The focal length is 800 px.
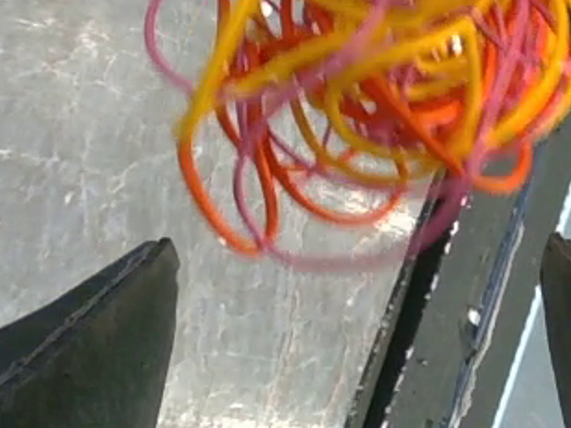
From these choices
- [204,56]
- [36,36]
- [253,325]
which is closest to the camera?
[36,36]

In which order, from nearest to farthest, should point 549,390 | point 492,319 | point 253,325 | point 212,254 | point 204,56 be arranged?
point 204,56
point 212,254
point 253,325
point 492,319
point 549,390

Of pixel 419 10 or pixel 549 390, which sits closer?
pixel 419 10

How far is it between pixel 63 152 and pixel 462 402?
31.0cm

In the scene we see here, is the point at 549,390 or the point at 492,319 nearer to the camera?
the point at 492,319

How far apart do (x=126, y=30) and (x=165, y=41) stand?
0.017m

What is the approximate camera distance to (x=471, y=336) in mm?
487

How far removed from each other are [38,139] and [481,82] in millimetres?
197

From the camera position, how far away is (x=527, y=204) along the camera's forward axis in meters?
0.505

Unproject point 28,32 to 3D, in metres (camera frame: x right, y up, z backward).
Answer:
(-0.083, 0.060, -0.265)

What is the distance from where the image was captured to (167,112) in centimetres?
30.9

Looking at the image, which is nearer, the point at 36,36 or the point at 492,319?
the point at 36,36

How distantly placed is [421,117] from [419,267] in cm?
33.7

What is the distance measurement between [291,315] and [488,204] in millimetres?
163

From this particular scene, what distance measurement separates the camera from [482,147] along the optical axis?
0.114 m

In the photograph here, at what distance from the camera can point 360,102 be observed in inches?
4.52

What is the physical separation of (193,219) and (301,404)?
0.398 ft

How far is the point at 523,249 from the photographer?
0.509 metres

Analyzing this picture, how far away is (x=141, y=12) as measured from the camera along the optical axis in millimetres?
292

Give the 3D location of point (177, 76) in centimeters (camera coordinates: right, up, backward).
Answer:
(-4.1, 5.3, -30.8)

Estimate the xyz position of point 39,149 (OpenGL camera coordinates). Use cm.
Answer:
(-8.2, 2.2, -27.7)

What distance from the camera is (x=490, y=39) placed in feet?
0.367

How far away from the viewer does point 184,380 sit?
1.121ft
